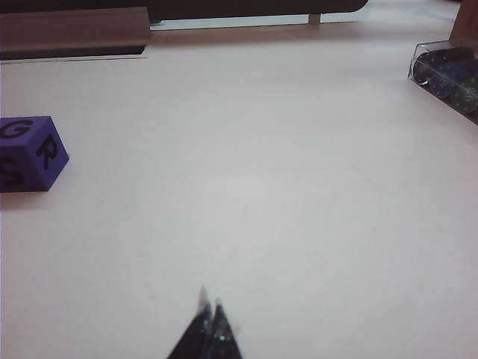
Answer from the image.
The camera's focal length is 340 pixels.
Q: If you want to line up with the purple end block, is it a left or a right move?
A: left
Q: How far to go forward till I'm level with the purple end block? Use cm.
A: 19.3 cm
